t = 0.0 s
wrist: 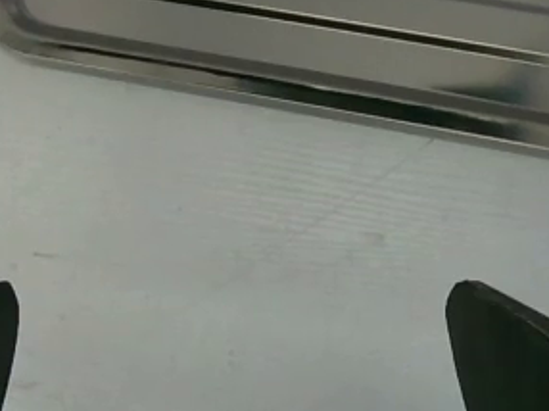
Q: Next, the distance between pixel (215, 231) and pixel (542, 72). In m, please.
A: About 0.160 m
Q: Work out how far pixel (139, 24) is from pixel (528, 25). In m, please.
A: About 0.176 m
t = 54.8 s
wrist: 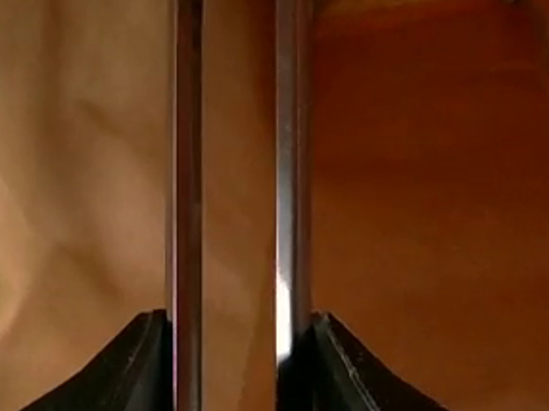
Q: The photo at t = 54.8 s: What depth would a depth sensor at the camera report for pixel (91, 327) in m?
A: About 0.211 m
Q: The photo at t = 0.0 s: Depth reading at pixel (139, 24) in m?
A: About 0.347 m
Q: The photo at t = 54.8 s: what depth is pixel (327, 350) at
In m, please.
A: About 0.108 m
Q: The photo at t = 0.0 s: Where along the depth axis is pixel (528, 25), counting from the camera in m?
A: About 0.337 m
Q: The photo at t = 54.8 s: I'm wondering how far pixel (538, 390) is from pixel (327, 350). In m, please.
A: About 0.098 m
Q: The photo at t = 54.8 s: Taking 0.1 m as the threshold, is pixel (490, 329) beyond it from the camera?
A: Yes
